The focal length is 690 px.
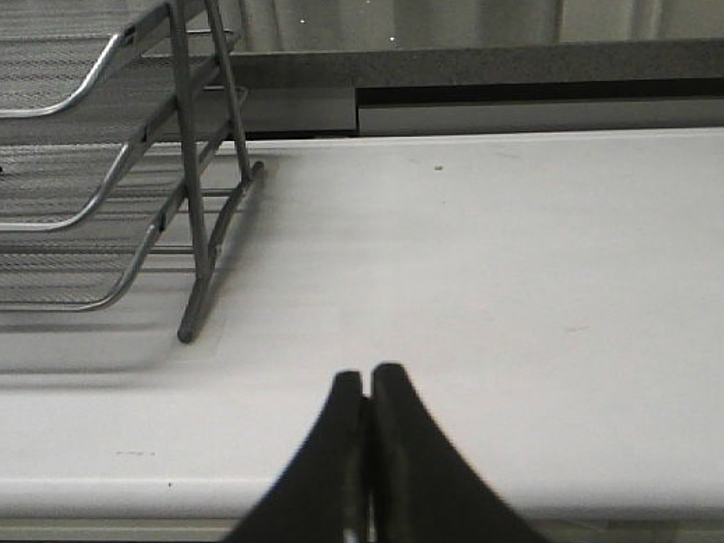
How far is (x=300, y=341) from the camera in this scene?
0.44 m

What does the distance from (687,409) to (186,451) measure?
268 mm

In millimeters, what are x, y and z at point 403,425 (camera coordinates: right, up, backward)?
(6, -20, -92)

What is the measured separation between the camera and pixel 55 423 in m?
0.39

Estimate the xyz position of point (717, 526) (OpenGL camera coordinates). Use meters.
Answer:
(0.170, -0.121, -0.338)

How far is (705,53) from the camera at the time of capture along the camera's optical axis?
678mm

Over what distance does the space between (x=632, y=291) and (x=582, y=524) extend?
192mm

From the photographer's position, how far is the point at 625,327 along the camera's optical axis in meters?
0.44

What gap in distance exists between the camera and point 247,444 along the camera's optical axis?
1.215ft

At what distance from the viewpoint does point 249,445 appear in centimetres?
36.9

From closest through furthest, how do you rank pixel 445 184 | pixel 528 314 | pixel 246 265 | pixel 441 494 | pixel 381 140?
pixel 441 494 → pixel 528 314 → pixel 246 265 → pixel 445 184 → pixel 381 140

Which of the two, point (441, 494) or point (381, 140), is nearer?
point (441, 494)

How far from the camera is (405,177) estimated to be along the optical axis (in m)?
0.66

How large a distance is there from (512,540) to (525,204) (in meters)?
0.55

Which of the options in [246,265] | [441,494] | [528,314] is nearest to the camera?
[441,494]

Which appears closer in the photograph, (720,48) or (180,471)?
(180,471)

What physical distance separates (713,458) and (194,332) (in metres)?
0.30

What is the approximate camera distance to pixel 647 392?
0.39 m

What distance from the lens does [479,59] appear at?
698 mm

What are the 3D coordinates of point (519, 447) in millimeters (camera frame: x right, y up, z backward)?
(81, -90, -360)

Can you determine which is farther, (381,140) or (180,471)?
(381,140)

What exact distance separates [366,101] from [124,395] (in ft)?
1.46

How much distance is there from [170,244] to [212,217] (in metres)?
0.05
